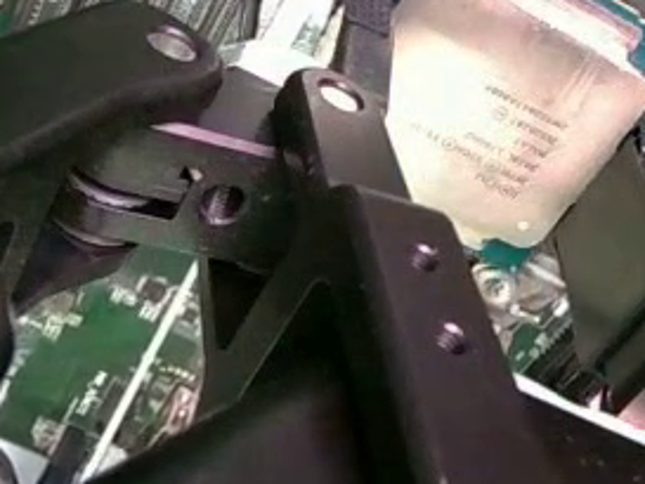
Question: Give an estimate of the distance between the cpu located at (509,123) and pixel (603,64).
Answer: about 17 millimetres

Question: Looking at this photo, what's the depth of pixel (537,128)?
Answer: about 146 millimetres

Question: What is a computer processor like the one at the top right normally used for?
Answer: It carries out the instructions that run a computer's programs.

Question: What's the depth of pixel (362,397) in this frame?
Answer: about 75 millimetres

Question: Camera distance of the cpu located at (509,123)?
Answer: about 146 millimetres

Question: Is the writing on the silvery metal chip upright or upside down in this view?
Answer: Upside down

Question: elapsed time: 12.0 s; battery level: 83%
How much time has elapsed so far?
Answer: The elapsed time is 12.0 seconds.

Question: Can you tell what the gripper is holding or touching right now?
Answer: I can't tell for sure, because the black gripper parts block the view of where it might be making contact.

